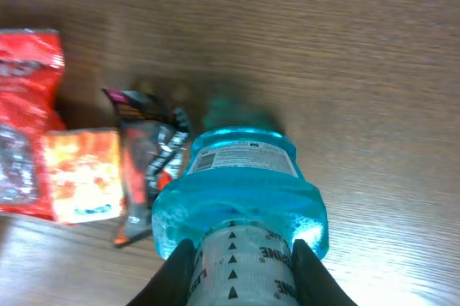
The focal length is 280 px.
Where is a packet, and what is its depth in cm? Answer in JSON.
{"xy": [15, 55], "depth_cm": 20.9}
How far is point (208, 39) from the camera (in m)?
0.222
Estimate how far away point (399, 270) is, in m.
0.243
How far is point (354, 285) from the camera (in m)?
0.250
